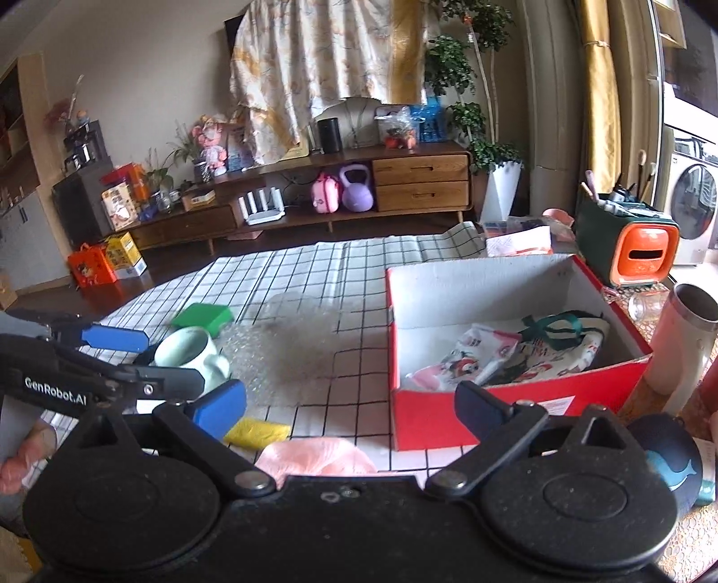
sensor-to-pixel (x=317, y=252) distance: 0.7 m.
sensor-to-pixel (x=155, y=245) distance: 2.0 m.
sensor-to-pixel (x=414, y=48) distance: 1.4 m.
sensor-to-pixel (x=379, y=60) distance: 1.5 m.
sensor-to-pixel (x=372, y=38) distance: 1.4 m.
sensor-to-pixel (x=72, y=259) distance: 1.9 m.
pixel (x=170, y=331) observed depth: 0.6 m.
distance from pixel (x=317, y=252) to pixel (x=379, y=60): 1.4 m.
